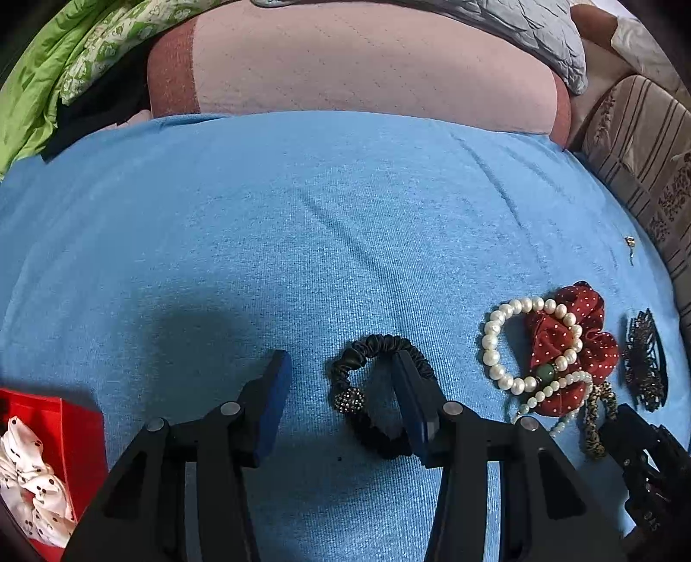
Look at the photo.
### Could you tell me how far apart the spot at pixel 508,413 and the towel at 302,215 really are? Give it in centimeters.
~17.5 cm

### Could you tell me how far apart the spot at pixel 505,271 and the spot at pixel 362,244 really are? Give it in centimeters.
~10.5 cm

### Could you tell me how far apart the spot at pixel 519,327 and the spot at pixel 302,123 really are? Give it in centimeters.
~28.1 cm

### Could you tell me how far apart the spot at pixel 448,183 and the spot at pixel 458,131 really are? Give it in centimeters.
~15.3 cm

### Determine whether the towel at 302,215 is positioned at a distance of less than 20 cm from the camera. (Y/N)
Y

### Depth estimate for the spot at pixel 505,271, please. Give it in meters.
~0.164 m

